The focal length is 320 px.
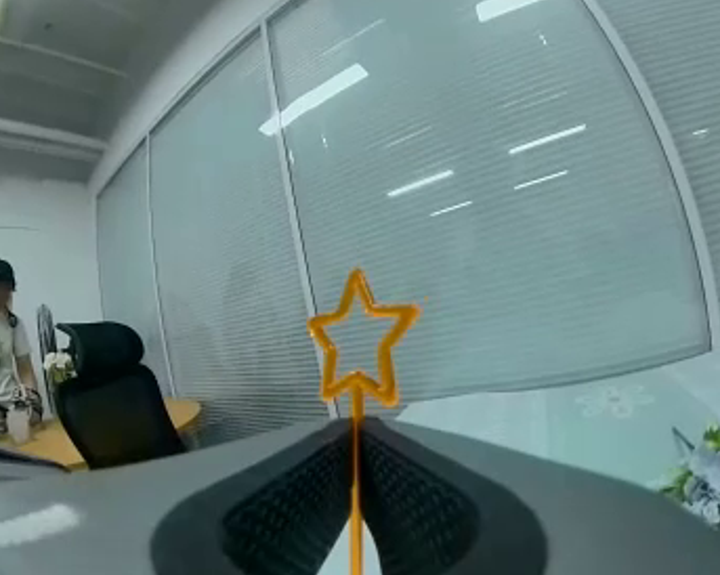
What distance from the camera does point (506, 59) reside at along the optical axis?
71.3 centimetres

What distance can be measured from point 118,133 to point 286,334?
2309mm

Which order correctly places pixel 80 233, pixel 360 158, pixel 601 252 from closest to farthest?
pixel 601 252, pixel 360 158, pixel 80 233

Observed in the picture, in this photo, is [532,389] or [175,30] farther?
[175,30]

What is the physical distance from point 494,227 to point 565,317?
0.288 m

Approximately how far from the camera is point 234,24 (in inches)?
49.95

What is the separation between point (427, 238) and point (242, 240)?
78.4 centimetres

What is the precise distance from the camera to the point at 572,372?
69.7cm

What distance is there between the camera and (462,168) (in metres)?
0.806

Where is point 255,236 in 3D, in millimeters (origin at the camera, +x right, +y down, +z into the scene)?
(-420, -203, 1222)

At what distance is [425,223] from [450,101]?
365 mm

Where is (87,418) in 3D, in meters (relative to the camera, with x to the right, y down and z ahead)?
(-0.668, 0.336, 0.615)

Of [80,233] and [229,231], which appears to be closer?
[229,231]

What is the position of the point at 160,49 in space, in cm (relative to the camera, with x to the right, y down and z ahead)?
(-141.8, -166.5, 167.0)

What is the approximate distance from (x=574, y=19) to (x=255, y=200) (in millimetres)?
1249

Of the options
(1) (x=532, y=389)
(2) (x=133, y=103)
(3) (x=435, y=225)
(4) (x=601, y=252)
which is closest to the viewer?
(4) (x=601, y=252)

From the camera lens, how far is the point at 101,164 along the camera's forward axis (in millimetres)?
2185

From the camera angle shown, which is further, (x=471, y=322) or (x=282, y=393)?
(x=282, y=393)

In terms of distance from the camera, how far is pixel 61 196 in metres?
2.156

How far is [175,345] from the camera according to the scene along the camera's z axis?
1592 millimetres

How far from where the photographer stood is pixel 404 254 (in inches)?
35.71

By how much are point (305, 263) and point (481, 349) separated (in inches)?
24.96

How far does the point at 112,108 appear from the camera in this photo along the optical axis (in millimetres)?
2105
